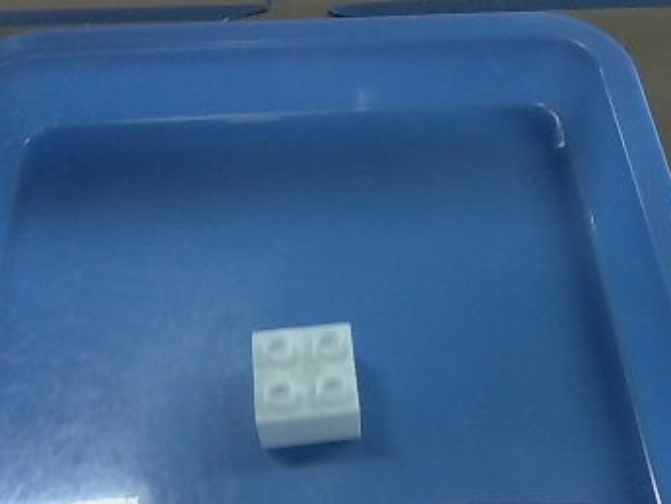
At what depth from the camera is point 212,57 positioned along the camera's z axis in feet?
1.208

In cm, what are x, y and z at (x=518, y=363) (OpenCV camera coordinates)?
(6.3, 3.8, 30.5)

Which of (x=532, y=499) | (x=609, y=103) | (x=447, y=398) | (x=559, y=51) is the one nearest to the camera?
(x=532, y=499)

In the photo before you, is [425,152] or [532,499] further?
[425,152]

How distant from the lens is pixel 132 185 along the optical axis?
364mm

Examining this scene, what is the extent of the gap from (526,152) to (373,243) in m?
0.077

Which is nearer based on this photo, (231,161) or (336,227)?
(336,227)

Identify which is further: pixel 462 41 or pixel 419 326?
pixel 462 41

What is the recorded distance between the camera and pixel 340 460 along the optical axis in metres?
0.288

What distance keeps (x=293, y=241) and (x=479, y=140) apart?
8.9 centimetres

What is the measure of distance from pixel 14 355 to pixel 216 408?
0.073 meters

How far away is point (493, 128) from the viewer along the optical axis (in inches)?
14.67

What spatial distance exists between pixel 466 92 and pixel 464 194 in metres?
0.052

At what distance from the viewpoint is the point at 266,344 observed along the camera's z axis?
29.2 cm

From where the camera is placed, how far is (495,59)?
1.210 feet

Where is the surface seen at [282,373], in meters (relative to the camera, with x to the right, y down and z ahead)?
(-0.017, 0.038, 0.286)

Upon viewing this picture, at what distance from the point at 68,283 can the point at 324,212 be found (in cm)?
9.6

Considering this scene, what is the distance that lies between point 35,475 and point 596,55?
0.833ft

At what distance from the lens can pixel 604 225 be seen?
33.1 cm

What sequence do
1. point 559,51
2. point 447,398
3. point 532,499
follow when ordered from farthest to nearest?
point 559,51 > point 447,398 > point 532,499

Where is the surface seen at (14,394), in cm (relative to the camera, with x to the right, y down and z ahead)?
(-10.6, 4.8, 31.0)

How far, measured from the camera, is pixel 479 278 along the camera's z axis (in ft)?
1.075

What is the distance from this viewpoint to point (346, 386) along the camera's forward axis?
0.920 ft
